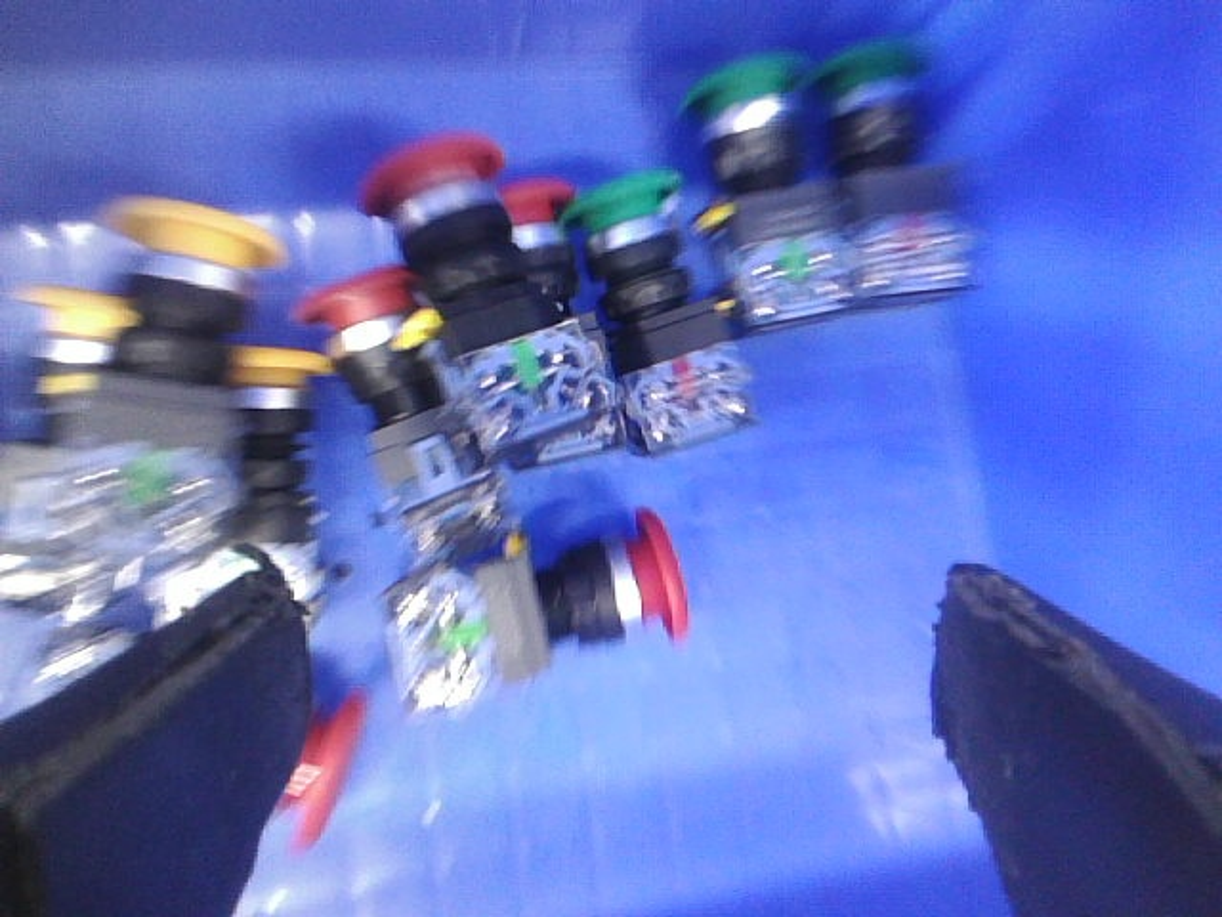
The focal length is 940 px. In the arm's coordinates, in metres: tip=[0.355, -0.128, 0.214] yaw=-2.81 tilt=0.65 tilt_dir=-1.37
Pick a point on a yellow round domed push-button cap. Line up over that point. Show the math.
Yellow round domed push-button cap: pixel (180, 228)
Spot straight below the gripper: (534, 688)
Error right in the picture ≈ -0.087 m
Error up in the picture ≈ 0.094 m
Picture right, in the arm's axes = (cos(yaw), sin(yaw)) = (cos(-2.81), sin(-2.81)) = (-0.946, -0.326)
Picture up, in the arm's axes = (-sin(yaw), cos(yaw)) = (0.326, -0.946)
Move = error right · picture right + error up · picture up = -0.087 · (-0.946, -0.326) + 0.094 · (0.326, -0.946) = (0.113, -0.061) m
Target = tip + move = (0.355, -0.128) + (0.113, -0.061) = (0.468, -0.189) m
Distance to move = √(0.113² + (-0.061)²) = 0.128 m
Already lined up (within 0.02 m)? 0.128 ≥ 0.02, so no
